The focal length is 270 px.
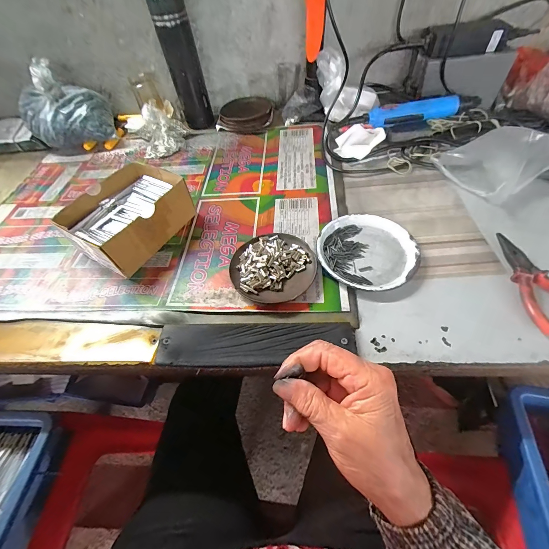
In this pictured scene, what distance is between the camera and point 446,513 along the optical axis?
17.6cm

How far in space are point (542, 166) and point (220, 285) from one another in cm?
52.1

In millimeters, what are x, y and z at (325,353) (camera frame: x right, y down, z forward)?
(37, 56, 197)

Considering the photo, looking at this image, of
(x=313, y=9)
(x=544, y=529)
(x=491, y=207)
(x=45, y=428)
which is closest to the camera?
(x=544, y=529)

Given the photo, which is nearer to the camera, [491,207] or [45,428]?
[45,428]

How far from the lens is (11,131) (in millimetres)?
609

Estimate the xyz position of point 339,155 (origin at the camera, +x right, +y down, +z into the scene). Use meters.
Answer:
(0.125, -0.231, 0.531)

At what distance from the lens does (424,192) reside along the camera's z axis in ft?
1.519

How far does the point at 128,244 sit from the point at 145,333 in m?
0.124

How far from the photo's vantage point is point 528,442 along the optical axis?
1.072ft

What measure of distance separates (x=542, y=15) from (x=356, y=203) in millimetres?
534

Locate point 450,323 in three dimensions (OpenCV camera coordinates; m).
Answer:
(0.207, 0.058, 0.324)

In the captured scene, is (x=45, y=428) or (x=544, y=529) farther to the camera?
(x=45, y=428)

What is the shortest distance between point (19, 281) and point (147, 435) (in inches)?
17.46

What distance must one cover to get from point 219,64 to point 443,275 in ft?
2.035

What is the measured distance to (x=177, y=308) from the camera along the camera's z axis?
14.18 inches

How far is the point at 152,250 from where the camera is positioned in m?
0.415

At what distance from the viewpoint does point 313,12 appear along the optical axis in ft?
1.613

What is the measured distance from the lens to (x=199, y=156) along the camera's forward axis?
0.577m

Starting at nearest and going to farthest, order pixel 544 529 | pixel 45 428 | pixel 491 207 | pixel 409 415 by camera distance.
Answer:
pixel 544 529 → pixel 45 428 → pixel 491 207 → pixel 409 415

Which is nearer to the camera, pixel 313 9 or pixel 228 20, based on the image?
pixel 313 9

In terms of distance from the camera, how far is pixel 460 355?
0.991 ft

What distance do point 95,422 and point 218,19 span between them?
83.0cm
